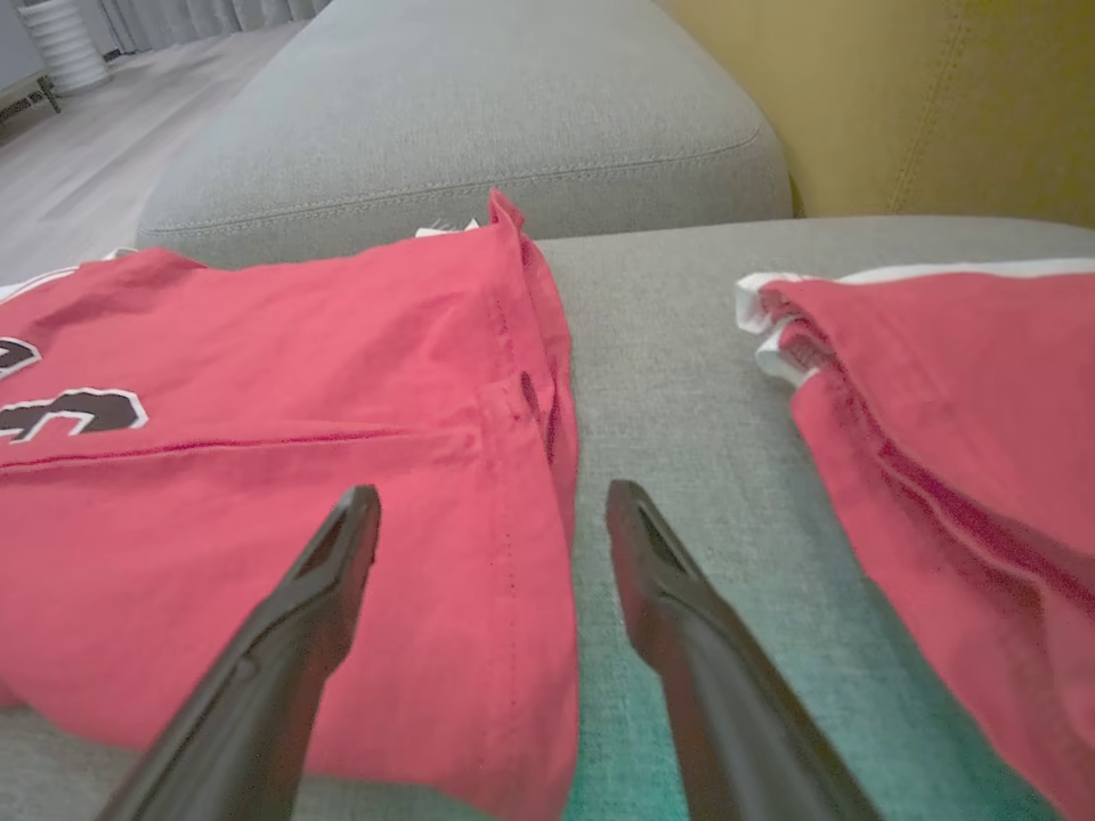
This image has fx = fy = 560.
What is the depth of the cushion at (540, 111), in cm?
48.8
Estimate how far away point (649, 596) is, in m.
0.081
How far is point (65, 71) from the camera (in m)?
2.400
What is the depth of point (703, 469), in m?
0.151
